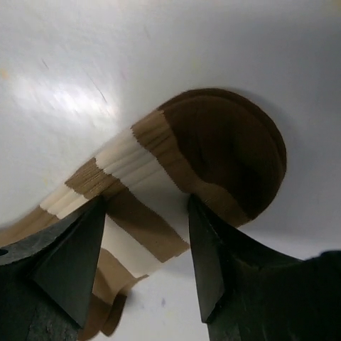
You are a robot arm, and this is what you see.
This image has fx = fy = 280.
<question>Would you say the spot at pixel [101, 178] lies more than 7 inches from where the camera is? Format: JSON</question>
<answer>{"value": false}</answer>
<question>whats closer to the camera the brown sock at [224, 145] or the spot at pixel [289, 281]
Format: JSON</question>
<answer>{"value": "spot at pixel [289, 281]"}</answer>
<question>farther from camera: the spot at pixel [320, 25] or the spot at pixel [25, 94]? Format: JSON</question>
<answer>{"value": "spot at pixel [25, 94]"}</answer>
